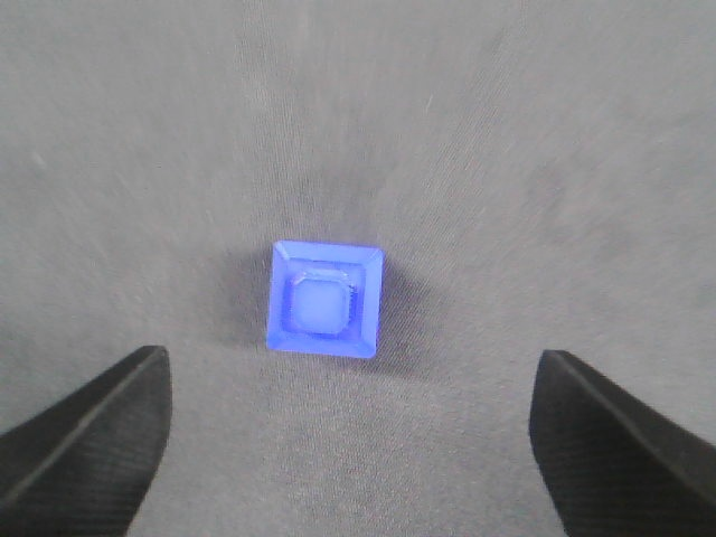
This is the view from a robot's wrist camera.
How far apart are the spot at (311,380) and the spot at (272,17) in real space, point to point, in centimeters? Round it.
Estimated: 20 centimeters.
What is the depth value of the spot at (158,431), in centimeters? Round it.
It's about 11 centimeters away.
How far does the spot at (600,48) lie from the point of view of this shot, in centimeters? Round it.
That's 30 centimeters.
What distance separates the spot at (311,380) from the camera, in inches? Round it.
About 12 inches.
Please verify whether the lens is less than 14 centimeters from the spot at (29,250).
No
